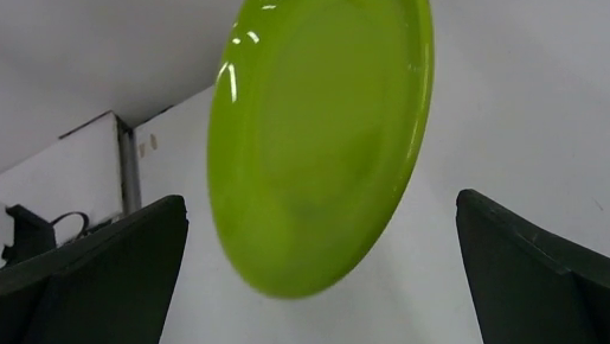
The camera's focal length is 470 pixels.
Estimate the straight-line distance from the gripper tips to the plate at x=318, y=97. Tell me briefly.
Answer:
Straight-line range from the fingertips to the plate at x=318, y=97: 57 millimeters.
